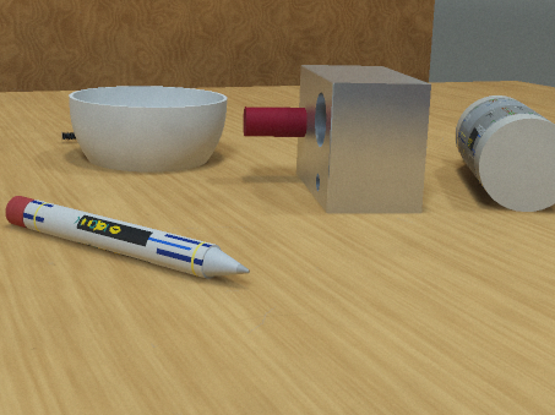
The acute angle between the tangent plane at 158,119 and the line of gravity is 3°.
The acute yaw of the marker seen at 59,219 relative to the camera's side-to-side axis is 33°.
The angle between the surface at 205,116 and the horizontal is 87°.
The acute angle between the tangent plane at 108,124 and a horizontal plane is 84°.
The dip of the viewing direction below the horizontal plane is 15°.
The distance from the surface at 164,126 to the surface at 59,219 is 130 mm.
